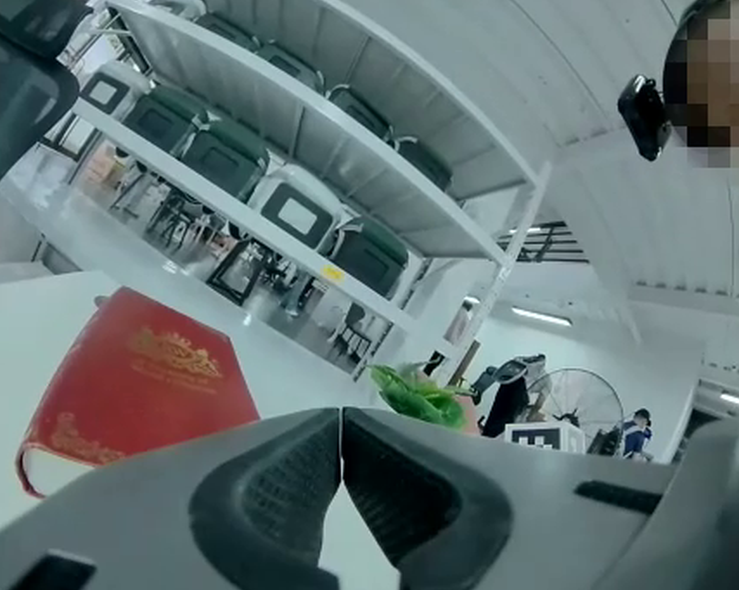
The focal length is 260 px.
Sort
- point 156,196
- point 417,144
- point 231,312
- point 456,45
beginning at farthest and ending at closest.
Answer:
1. point 156,196
2. point 456,45
3. point 231,312
4. point 417,144

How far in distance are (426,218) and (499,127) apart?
4.427 feet

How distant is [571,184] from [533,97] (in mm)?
866

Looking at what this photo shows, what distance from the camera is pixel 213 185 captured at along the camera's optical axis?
0.630m

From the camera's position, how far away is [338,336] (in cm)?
453.2

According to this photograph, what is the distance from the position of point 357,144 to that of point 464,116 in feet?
1.840

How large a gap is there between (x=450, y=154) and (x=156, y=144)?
1350 mm

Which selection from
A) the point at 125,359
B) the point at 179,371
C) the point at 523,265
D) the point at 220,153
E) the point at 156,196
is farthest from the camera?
the point at 523,265

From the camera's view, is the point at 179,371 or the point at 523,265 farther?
the point at 523,265

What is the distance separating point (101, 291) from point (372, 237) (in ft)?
2.731

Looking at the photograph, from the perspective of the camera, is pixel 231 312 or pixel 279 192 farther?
pixel 231 312

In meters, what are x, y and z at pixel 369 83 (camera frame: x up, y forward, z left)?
(1.009, 1.036, -0.022)

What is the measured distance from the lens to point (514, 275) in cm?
472.3

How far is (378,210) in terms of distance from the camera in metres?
1.331

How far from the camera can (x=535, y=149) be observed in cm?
181.0

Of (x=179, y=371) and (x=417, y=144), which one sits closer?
(x=179, y=371)

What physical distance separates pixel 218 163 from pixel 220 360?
788 millimetres

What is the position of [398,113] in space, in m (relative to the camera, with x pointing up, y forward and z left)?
(0.913, 1.152, -0.167)

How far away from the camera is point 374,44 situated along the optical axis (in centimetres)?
79.9

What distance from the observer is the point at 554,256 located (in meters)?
4.249

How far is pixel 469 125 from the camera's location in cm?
100.3

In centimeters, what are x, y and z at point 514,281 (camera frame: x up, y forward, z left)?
(24.3, 484.5, -284.3)

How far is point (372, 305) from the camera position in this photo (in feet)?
2.805
